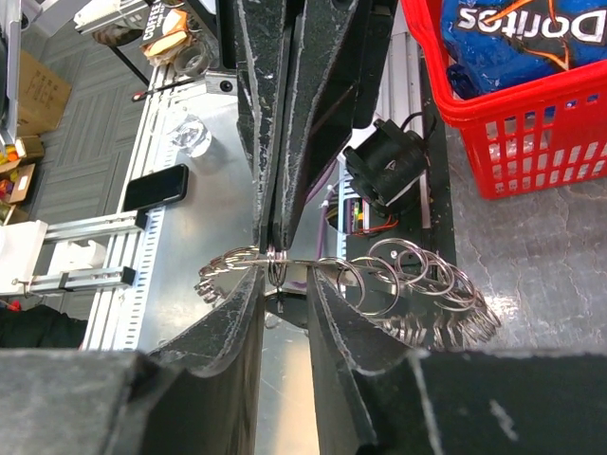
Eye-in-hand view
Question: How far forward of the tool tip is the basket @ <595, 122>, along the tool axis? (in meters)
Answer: roughly 0.219 m

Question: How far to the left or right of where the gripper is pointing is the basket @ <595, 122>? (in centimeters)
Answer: right by 27.6 cm

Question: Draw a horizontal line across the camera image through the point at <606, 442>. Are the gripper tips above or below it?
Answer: above

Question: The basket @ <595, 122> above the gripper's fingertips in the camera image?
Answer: yes

